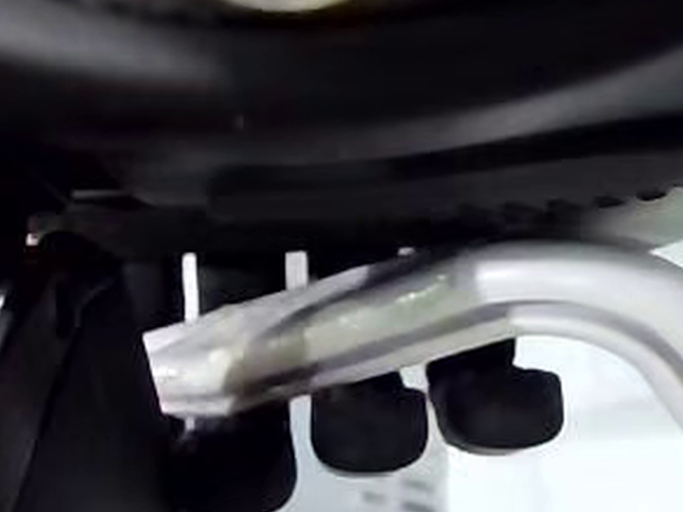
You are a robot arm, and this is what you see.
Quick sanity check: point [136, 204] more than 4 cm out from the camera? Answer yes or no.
Yes.
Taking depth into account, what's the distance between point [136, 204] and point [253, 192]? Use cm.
1.3 cm.
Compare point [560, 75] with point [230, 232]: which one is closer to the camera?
Point [560, 75].
